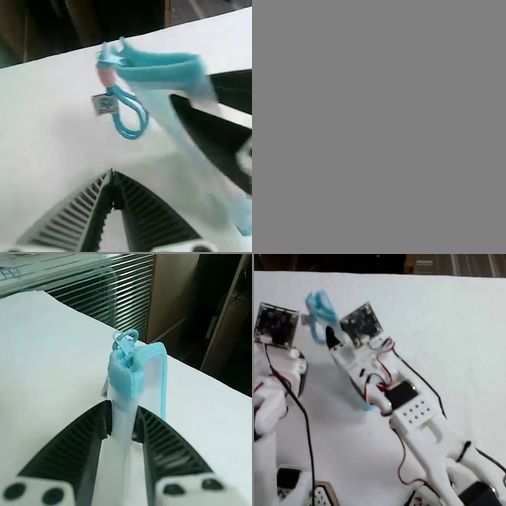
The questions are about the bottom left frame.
[request] Which would the camera see as farther away: the light blue pouch seen at (124, 377) or the spot at pixel (27, 437)? Return JSON.
[reply] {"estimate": "spot at pixel (27, 437)"}
[request] How far is the spot at pixel (72, 466) from me, looking through this camera, in mm? Return JSON.
[reply] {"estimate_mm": 93}
[request] how far away is the spot at pixel (231, 470) from the camera in this shot
Measure in mm. Return JSON.
[reply] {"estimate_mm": 308}
[request] Looking at this photo, is the spot at pixel (15, 350) or the spot at pixel (191, 431) farther from where the picture was taken? Return JSON.
[reply] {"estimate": "spot at pixel (15, 350)"}
[request] Tell me the distance from the camera to the spot at pixel (200, 410). Measure in mm. Return JSON.
[reply] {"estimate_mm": 380}
[request] Where along the depth axis is the spot at pixel (221, 330), counting from the camera, in mm? Return JSON.
[reply] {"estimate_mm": 1321}
